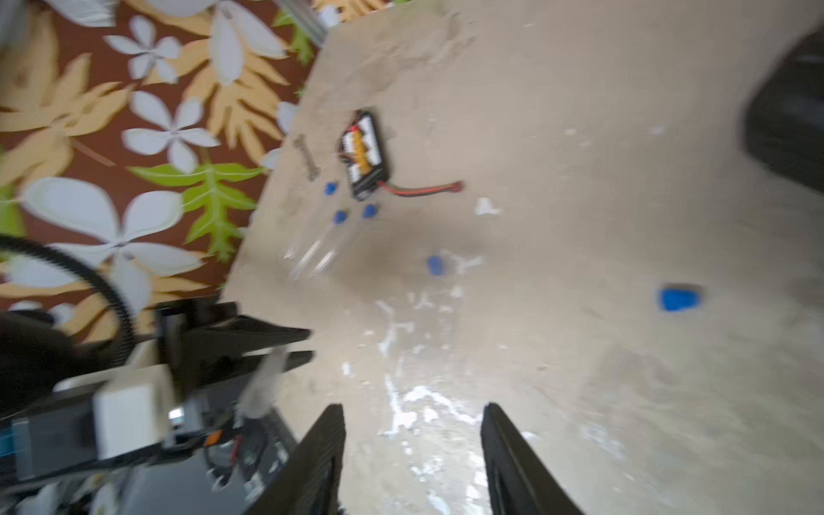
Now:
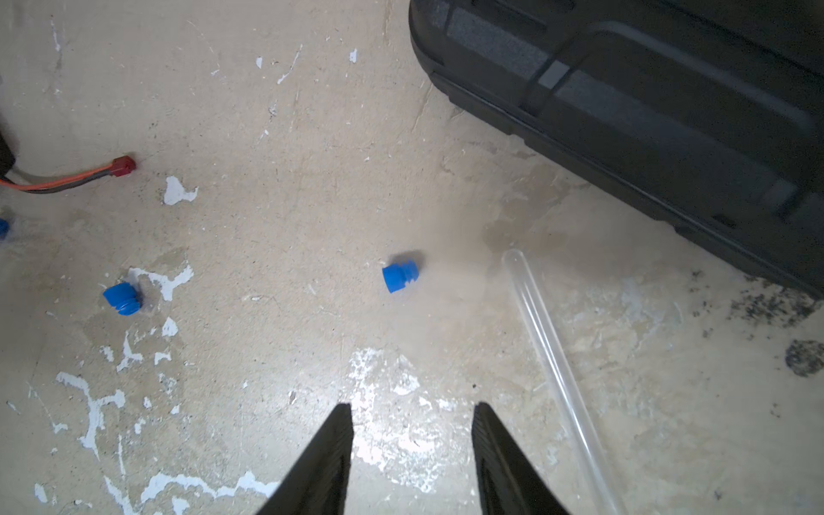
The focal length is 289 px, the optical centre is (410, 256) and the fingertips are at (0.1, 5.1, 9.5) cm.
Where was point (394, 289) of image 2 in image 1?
[664, 310]
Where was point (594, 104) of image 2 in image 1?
out of view
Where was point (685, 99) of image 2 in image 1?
out of view
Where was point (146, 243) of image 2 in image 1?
[455, 235]
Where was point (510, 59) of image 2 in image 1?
out of view
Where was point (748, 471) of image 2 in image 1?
out of view
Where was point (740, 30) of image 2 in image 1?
out of view
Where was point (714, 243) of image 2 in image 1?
out of view
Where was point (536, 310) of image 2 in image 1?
out of view
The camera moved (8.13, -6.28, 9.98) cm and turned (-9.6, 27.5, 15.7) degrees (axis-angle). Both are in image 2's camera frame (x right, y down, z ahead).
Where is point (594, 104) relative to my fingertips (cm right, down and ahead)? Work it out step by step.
Match in image 1: out of view, so can't triangulate
Depth by eye ≈ 11.2 cm
Right of the camera ≈ 7.2 cm
Down from the camera ≈ -5.5 cm
From the fingertips = (right, down, depth) - fingertips = (7.2, -5.5, 11.2) - (0.1, 5.1, 9.5) = (7.1, -10.6, 1.7) cm
If I closed now, would that point be between the fingertips? no
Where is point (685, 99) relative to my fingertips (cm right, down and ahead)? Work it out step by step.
Match in image 1: out of view, so can't triangulate
Depth by eye ≈ 10.3 cm
Right of the camera ≈ 9.8 cm
Down from the camera ≈ -5.2 cm
From the fingertips = (right, down, depth) - fingertips = (9.8, -5.2, 10.3) - (0.1, 5.1, 9.5) = (9.7, -10.3, 0.8) cm
If I closed now, would that point be between the fingertips? no
